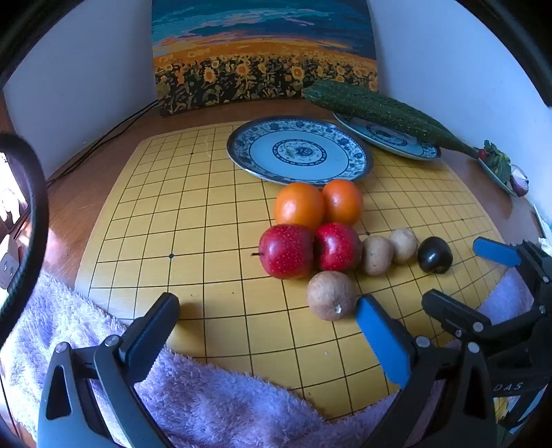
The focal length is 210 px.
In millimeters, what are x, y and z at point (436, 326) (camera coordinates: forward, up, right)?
(97, -62, 115)

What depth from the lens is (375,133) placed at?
0.820ft

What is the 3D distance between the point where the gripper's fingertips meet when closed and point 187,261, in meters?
0.055

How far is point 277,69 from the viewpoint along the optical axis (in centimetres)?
31.8

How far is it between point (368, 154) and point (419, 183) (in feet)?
0.237

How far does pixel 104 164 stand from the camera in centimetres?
23.1

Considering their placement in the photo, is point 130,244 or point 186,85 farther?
point 186,85

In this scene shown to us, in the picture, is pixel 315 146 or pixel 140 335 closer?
pixel 140 335

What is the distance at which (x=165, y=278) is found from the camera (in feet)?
0.404

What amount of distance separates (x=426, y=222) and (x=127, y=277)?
0.821 feet

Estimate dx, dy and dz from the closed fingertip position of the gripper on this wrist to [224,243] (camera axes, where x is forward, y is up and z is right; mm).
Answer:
(10, 29, -28)

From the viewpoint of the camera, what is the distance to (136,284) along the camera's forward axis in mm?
120

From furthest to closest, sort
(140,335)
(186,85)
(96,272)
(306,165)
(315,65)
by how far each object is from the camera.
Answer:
(315,65) → (186,85) → (306,165) → (96,272) → (140,335)

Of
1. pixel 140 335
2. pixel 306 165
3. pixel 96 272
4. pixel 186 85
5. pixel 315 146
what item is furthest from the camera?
pixel 186 85

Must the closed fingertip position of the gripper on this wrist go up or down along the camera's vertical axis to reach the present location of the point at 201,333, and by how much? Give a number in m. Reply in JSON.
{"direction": "down", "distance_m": 0.019}

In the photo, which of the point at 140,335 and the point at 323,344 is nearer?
the point at 140,335

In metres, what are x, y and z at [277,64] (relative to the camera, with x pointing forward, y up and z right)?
(0.312, 0.331, 0.021)

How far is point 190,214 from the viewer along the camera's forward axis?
157mm

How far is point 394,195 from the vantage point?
0.174m

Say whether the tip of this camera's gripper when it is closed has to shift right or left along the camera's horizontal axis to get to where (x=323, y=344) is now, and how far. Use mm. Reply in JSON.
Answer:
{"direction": "right", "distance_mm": 31}

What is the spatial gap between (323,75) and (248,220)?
0.396 m

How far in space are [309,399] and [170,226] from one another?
5.83 inches

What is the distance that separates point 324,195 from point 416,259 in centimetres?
8.8

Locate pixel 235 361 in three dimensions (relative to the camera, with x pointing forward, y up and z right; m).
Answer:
(0.094, -0.065, -0.016)

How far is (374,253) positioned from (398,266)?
0.124ft

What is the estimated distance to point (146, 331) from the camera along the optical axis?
0.069 meters

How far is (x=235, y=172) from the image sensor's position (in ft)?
0.624
